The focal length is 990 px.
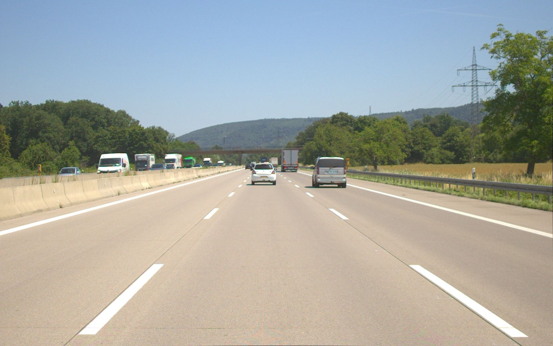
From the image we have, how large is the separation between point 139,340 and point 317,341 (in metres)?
1.52

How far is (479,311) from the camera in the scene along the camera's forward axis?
10.2 metres

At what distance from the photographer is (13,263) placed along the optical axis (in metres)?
14.6

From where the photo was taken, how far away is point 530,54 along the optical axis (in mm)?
73621

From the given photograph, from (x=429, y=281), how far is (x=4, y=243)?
8946mm

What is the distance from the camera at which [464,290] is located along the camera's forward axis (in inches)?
464

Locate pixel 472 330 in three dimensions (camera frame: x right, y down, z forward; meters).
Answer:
(1.83, 1.48, 9.14)

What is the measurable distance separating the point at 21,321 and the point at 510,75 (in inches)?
2736

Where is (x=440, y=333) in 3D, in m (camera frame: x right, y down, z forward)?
(1.49, 1.46, 8.83)

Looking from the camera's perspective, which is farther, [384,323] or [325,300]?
[325,300]

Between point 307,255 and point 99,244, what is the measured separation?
424 cm

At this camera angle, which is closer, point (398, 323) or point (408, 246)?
point (398, 323)

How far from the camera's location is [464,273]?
1359cm

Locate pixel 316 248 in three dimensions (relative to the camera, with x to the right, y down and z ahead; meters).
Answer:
(0.74, 1.38, 17.29)

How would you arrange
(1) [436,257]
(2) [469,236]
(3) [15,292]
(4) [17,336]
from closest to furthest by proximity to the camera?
(4) [17,336] < (3) [15,292] < (1) [436,257] < (2) [469,236]

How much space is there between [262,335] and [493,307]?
9.67 feet

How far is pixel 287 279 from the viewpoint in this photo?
42.5 ft

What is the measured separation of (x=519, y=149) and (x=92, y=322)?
68174mm

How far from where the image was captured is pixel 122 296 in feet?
36.6

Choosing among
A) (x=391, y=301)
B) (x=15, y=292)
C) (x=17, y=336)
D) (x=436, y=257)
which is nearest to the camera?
(x=17, y=336)

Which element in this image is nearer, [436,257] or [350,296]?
[350,296]

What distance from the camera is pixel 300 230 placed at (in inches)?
860

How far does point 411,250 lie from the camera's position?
17.1 m
